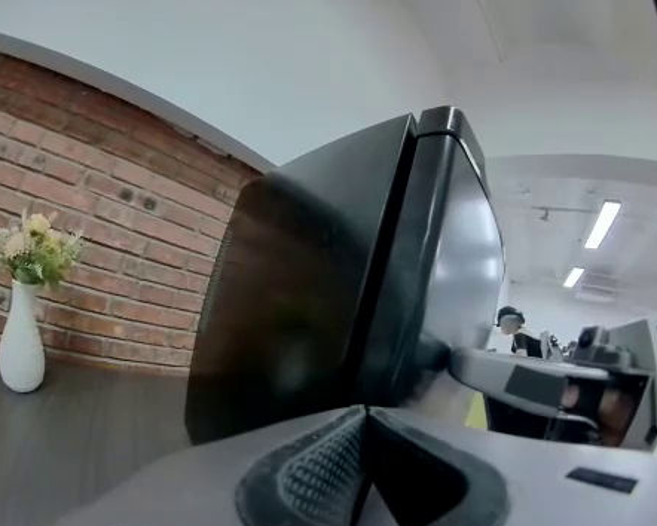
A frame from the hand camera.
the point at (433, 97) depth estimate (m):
1.36
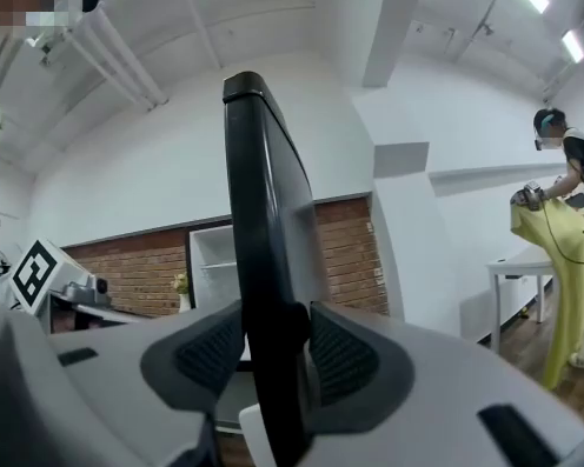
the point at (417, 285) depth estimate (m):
0.96
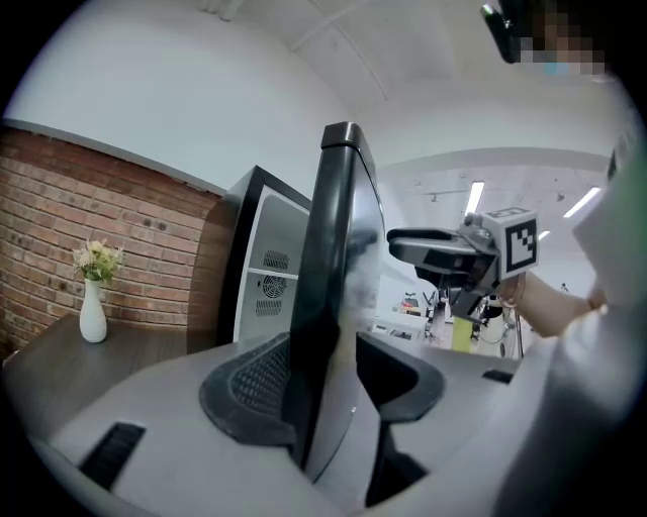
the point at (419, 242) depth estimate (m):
0.16
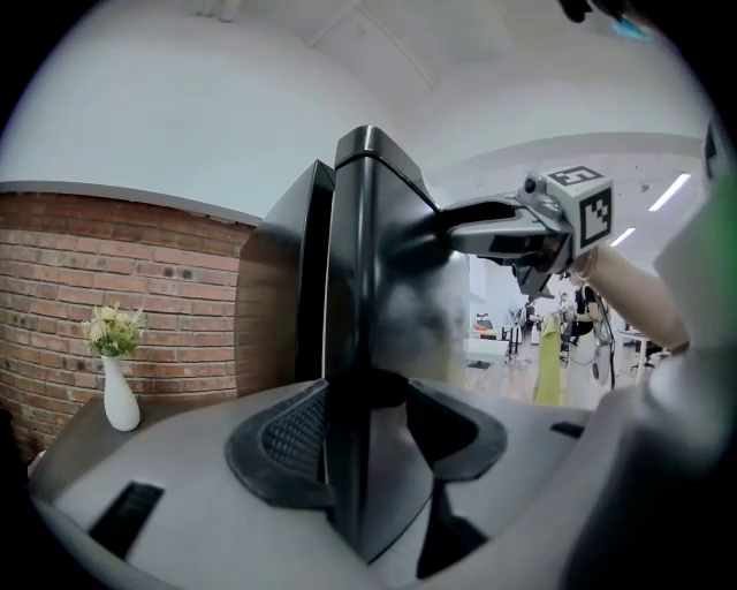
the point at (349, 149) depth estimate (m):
0.11
